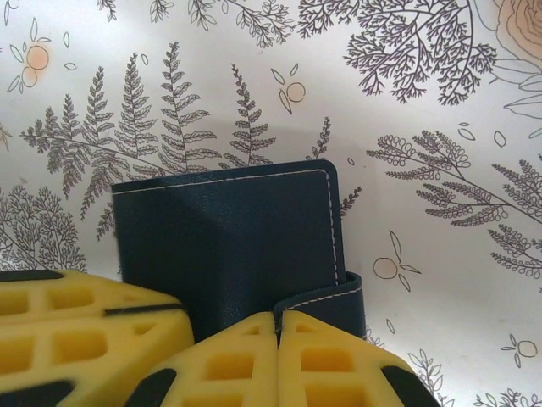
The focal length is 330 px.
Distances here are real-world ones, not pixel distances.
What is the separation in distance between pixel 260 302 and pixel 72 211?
0.350ft

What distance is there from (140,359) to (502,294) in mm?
114

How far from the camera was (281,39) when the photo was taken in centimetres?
12.6

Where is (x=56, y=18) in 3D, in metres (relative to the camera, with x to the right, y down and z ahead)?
(-0.100, -0.085, 0.151)

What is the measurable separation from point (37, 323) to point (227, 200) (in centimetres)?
5.4

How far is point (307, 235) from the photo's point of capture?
10.3cm

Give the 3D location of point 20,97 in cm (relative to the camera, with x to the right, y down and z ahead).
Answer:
(-12.2, -5.1, 15.7)

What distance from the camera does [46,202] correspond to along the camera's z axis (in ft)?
0.51

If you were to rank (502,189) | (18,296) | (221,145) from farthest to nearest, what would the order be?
(221,145) → (502,189) → (18,296)

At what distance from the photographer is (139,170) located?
143mm

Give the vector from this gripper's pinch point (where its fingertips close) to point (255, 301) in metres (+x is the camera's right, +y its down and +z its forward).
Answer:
(-0.007, -0.006, 0.008)

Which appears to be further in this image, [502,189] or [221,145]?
[221,145]

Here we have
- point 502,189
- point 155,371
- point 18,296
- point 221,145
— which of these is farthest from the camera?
point 221,145

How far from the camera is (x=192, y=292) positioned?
0.10m

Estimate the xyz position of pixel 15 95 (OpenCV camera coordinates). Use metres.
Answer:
(-0.125, -0.052, 0.158)

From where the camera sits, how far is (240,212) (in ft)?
0.33

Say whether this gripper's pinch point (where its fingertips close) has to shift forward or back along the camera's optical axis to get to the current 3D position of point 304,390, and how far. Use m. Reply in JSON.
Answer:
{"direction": "back", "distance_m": 0.038}

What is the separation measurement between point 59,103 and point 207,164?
80mm

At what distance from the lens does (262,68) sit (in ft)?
0.42

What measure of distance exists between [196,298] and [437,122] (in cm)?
9.9

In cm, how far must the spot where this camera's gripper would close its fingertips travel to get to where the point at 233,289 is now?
1.8

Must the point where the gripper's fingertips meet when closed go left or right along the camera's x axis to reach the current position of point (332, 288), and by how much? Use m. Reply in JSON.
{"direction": "right", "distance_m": 0.017}

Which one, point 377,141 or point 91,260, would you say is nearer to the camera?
point 377,141

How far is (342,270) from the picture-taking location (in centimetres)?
10.7

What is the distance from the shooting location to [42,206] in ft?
0.52

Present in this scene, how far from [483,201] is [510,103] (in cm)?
3.3
